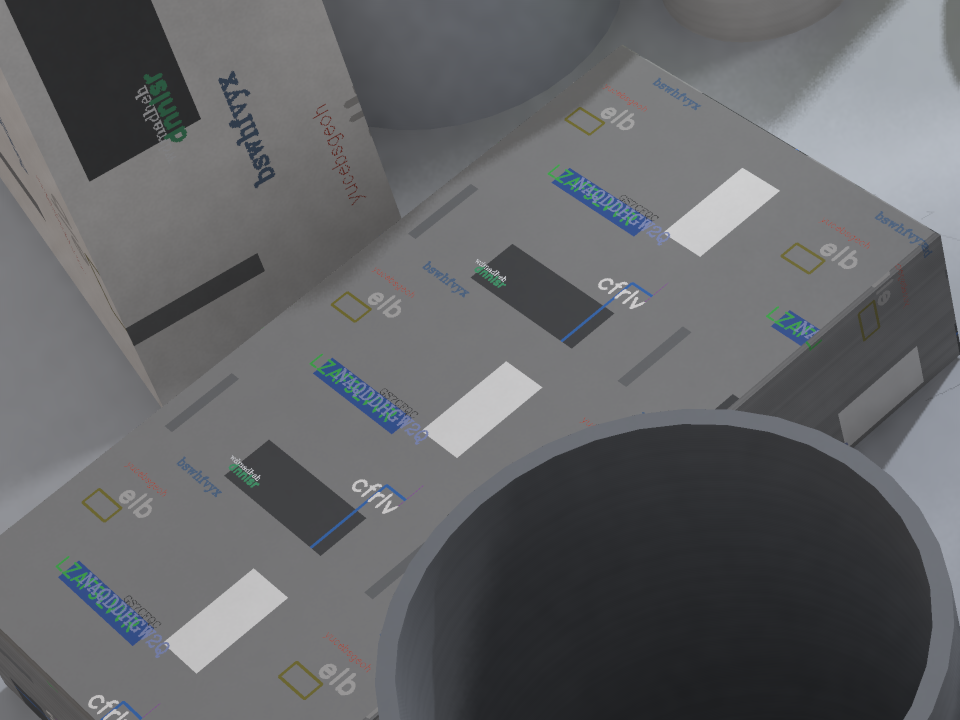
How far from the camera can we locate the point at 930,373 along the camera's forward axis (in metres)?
0.597

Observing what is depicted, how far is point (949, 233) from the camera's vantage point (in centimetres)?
62.4

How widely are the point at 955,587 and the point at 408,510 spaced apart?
103 millimetres

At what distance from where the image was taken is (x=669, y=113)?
614 mm

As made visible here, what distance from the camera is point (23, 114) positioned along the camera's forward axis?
1.890 feet

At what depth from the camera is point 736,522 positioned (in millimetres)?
473

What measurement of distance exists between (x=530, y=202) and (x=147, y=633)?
120mm

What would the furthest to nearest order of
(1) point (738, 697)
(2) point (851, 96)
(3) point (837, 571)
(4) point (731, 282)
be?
(2) point (851, 96), (4) point (731, 282), (1) point (738, 697), (3) point (837, 571)

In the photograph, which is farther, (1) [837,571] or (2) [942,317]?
(2) [942,317]

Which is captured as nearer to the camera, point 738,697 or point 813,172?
point 738,697

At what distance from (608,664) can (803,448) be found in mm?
65

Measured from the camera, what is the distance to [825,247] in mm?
580

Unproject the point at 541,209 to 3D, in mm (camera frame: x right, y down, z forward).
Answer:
(12, -30, 605)

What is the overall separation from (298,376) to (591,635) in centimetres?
12.1

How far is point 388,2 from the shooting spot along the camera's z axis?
65.4 cm

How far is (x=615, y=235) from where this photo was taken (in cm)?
59.5

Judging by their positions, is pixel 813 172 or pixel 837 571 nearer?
pixel 837 571

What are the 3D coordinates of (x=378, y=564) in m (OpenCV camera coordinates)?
(-0.019, 0.037, 0.554)

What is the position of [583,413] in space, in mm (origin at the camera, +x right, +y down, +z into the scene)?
(19, 10, 566)

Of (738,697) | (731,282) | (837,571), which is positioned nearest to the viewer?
(837,571)

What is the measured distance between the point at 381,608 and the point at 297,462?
0.042m

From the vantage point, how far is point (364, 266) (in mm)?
606

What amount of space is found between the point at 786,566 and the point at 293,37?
6.91 inches
